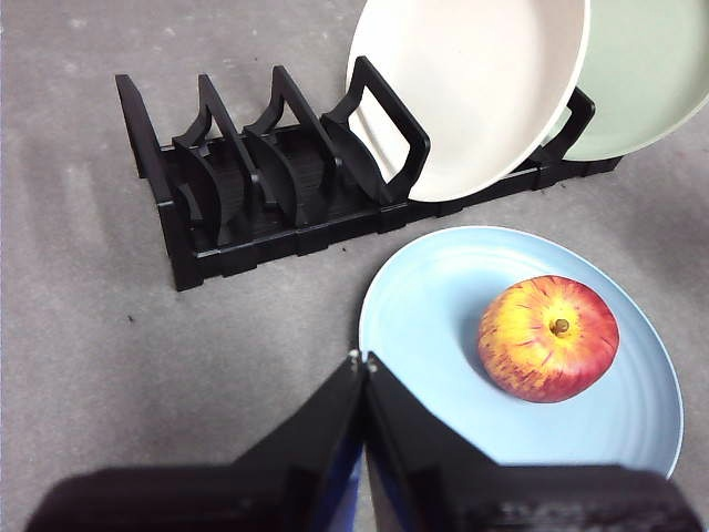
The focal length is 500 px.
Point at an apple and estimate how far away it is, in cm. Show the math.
Position in the image: (547, 333)
Opposite edges: (499, 385), (593, 291)
Size in pixels = √((593 − 499)² + (385 − 291)²) = 133 px
Real size ≈ 7.6 cm
Depth = focal length × real size / size in pixels = 500 × 7.6 / 133 = 28.6 cm
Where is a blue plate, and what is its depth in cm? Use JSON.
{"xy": [427, 299], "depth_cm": 34.5}
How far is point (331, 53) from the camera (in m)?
0.522
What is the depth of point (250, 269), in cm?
34.2
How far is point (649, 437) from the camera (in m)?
0.302
